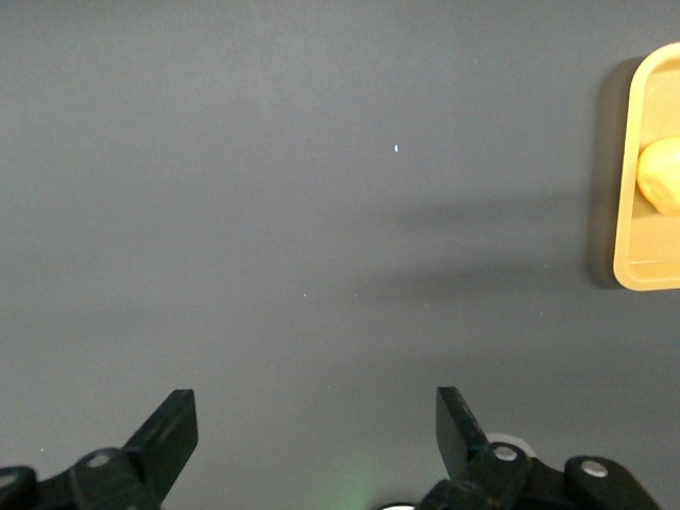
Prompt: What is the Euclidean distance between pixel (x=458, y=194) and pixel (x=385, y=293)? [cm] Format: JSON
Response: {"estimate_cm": 15.3}

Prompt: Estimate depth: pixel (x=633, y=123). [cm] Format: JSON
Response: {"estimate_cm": 42.4}

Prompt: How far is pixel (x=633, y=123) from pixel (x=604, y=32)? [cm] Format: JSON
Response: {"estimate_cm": 9.9}

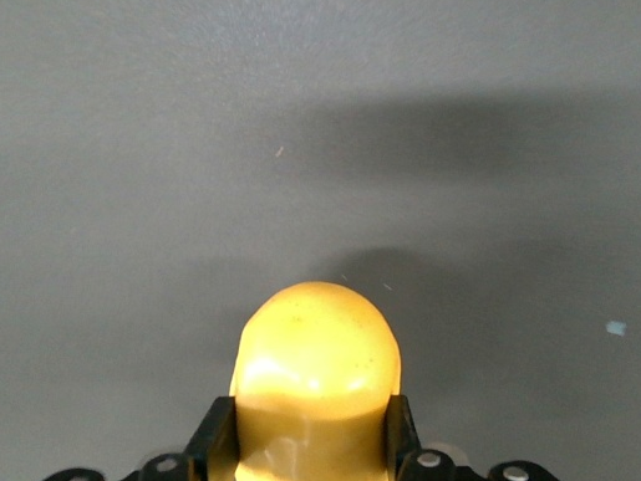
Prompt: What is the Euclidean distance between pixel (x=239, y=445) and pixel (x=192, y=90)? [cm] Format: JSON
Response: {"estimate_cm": 13.2}

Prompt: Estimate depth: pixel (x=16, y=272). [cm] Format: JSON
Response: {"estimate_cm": 22.8}

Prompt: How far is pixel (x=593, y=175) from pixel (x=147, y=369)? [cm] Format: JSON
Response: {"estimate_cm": 22.0}

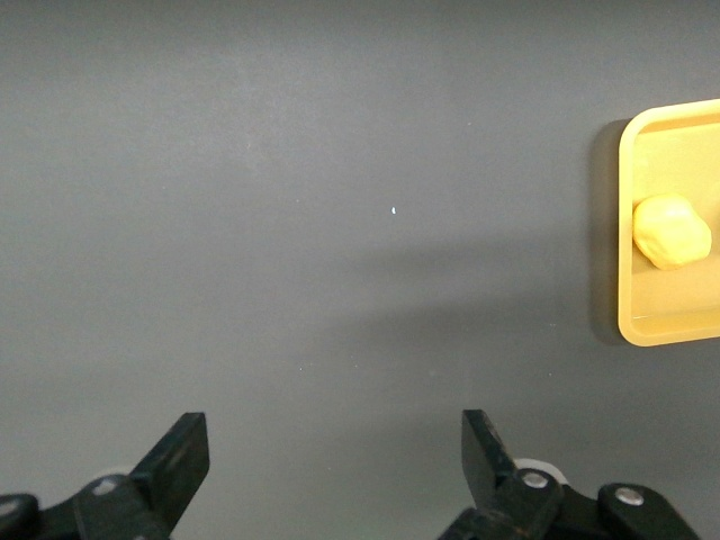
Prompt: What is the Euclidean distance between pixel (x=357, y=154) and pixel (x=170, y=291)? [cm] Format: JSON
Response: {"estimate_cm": 26.4}

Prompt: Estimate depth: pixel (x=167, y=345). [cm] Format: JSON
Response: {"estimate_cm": 51.5}

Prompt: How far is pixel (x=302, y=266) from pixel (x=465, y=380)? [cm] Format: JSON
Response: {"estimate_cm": 24.4}

